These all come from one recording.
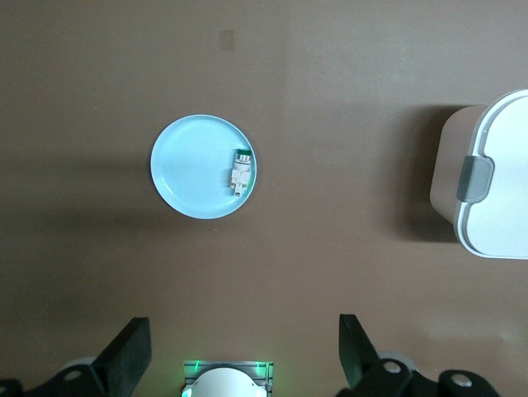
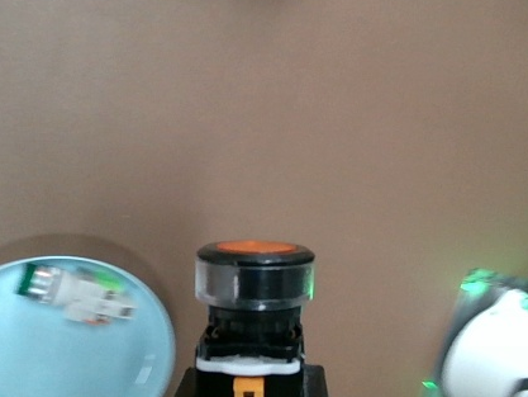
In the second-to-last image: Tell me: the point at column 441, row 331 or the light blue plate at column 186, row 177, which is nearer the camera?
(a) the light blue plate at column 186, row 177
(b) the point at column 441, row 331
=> (a)
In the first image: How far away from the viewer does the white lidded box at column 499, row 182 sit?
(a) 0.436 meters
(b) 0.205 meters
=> (a)
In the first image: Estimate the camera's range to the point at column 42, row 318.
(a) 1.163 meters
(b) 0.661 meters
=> (b)
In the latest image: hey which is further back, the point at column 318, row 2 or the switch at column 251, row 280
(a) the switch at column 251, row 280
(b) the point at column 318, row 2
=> (b)
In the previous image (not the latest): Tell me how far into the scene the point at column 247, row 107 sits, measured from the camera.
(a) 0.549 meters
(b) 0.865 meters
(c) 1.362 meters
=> (a)
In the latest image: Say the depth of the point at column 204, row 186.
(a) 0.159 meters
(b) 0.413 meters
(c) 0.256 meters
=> (b)
